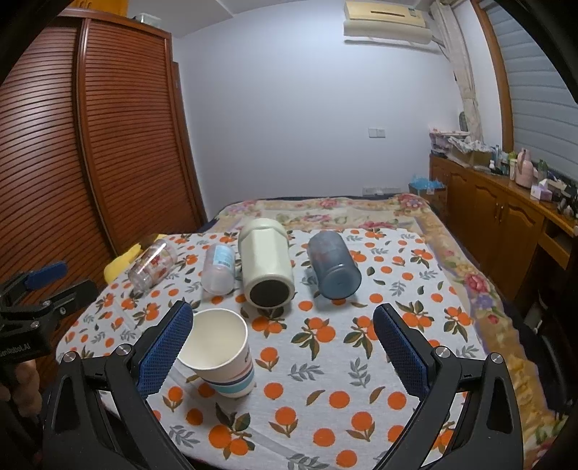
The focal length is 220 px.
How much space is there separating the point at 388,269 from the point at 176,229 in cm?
120.8

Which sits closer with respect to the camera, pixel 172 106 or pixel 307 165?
pixel 172 106

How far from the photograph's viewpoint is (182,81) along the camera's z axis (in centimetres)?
182.9

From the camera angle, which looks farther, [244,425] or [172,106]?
[172,106]

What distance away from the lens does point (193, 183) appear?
4.640 feet

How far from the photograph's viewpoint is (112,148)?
2.360ft

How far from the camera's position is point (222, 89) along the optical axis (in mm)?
1854

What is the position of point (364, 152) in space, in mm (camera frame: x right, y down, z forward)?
(804, -863, 1981)

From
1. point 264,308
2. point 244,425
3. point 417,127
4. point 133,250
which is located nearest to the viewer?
point 244,425

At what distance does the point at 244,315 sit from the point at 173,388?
5.76 inches

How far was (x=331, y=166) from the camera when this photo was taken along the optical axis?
2105 mm

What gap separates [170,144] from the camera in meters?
1.142

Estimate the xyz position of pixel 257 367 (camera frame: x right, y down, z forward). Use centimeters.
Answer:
(-3.0, 14.8, 22.6)

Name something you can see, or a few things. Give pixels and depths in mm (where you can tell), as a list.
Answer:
- floral bedspread (361, 209): 1280 mm
- orange-print cloth (325, 362): 223 mm
- frosted plastic cup (219, 267): 329 mm
- blue cup (334, 265): 292 mm
- white paper cup (220, 353): 204 mm
- clear flowered glass (151, 265)

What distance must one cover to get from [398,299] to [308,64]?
2227 millimetres

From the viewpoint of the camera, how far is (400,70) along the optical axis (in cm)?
148.3

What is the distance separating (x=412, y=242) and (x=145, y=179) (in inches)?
46.17

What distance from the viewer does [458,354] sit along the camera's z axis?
0.178m
